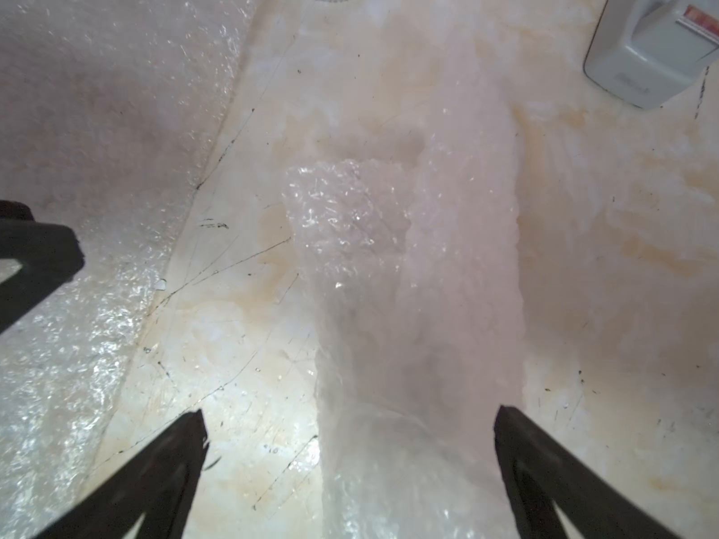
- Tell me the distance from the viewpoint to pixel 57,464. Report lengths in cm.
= 16.3
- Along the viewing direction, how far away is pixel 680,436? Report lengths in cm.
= 20.0
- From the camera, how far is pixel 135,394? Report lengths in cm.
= 16.8
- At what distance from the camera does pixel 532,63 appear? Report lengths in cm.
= 19.7
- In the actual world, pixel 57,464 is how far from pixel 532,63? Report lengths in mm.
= 363
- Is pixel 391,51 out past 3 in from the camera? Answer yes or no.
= Yes
